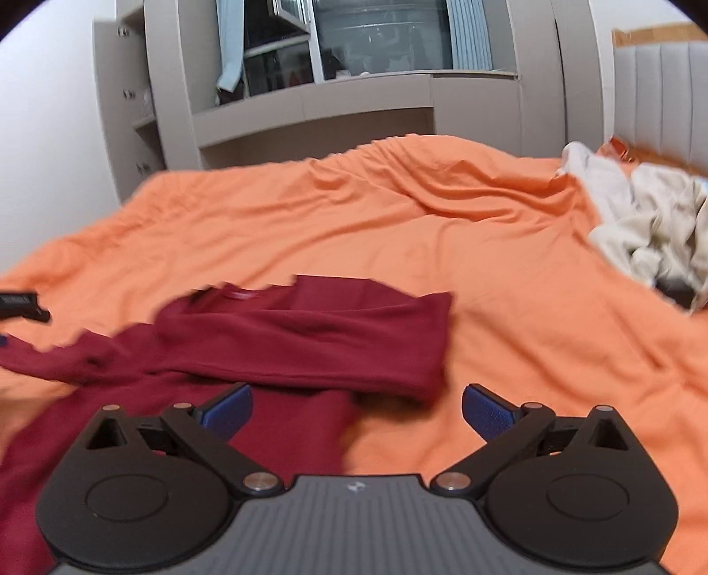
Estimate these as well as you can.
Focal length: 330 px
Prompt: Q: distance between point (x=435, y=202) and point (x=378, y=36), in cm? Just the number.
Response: 227.4

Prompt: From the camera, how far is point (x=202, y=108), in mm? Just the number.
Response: 1659

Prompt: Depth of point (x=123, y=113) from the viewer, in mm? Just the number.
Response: 1511

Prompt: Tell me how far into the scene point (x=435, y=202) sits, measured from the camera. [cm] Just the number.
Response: 73.0

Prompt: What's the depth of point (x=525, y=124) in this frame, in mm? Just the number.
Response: 1422

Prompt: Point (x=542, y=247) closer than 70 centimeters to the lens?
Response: Yes

